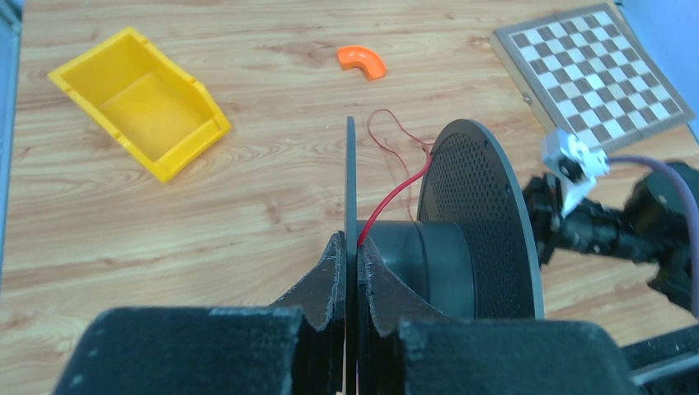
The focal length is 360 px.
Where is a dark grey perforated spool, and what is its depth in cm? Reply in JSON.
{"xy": [471, 197], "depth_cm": 16.8}
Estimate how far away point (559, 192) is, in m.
0.374
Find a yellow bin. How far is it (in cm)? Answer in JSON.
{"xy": [144, 99], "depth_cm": 52.1}
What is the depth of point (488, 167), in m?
0.156
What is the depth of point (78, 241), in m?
0.443
